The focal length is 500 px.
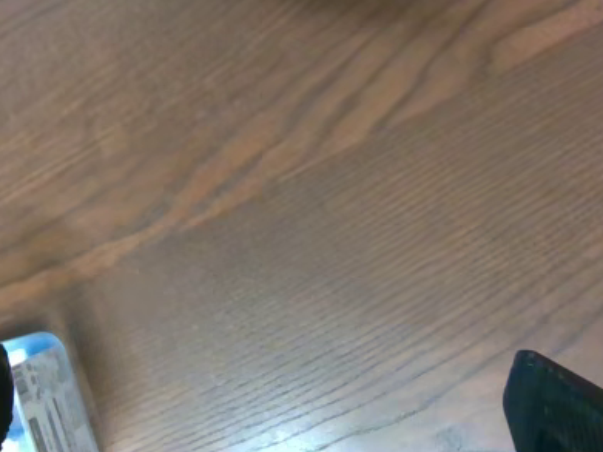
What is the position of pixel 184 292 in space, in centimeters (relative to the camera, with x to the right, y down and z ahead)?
(-7.9, 4.4, 33.1)

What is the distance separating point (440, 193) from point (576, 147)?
0.081 m

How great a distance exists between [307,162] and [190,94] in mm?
93

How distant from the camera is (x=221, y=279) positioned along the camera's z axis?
1.078ft

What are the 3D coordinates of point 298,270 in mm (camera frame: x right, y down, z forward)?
(-3, 28, 323)

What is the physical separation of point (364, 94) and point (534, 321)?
169 mm

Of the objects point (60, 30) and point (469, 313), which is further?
point (60, 30)

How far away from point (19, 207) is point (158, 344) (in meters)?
0.143

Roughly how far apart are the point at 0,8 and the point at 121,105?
126 mm

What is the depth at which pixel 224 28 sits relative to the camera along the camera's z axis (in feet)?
1.074

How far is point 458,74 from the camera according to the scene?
31.2 centimetres

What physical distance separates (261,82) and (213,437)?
23.5cm

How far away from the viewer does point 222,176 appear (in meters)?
0.328

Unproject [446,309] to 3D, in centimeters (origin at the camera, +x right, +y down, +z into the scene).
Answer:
(8.7, 5.0, 31.3)

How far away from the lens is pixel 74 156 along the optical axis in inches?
13.39

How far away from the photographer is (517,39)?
30.8cm

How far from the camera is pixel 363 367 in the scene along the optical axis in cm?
31.9

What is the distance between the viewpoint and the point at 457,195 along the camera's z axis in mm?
312

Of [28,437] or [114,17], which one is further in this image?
[114,17]

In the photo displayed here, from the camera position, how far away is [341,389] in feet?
1.051
